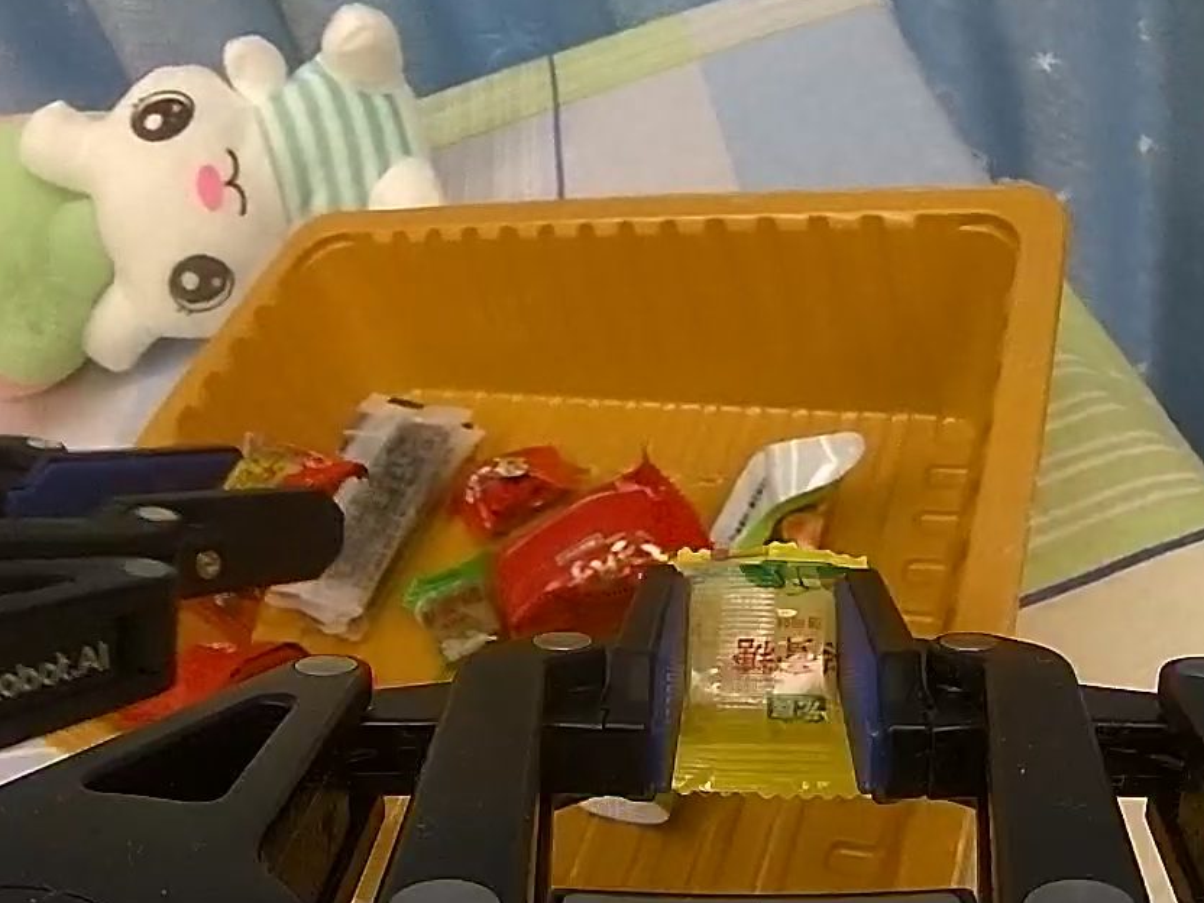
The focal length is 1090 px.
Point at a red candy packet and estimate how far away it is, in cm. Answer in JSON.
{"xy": [573, 565], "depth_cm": 27.4}
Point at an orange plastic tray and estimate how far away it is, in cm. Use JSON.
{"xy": [686, 330], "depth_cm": 33.5}
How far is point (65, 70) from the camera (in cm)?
64.5
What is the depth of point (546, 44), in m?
0.680
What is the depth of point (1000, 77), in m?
0.768
